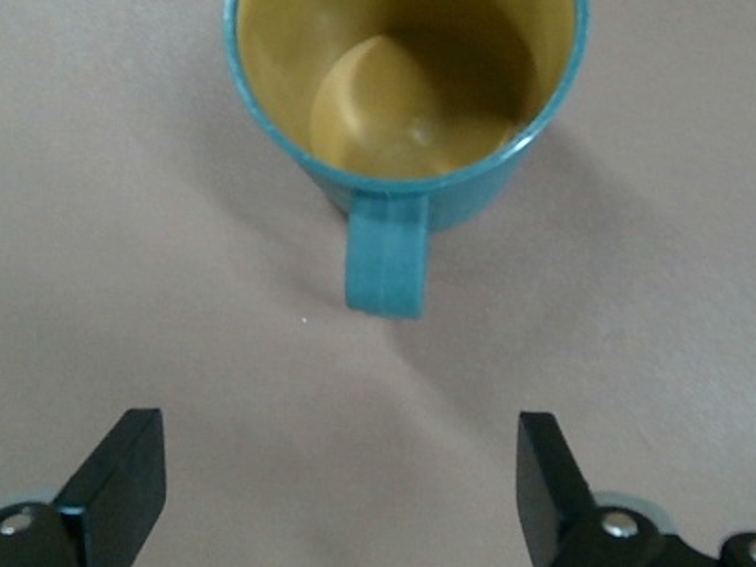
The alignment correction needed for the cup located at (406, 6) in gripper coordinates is 17 millimetres to the right and 116 millimetres up.
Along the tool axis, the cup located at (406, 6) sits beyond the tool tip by 92 millimetres.
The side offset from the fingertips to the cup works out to 17 millimetres to the right.
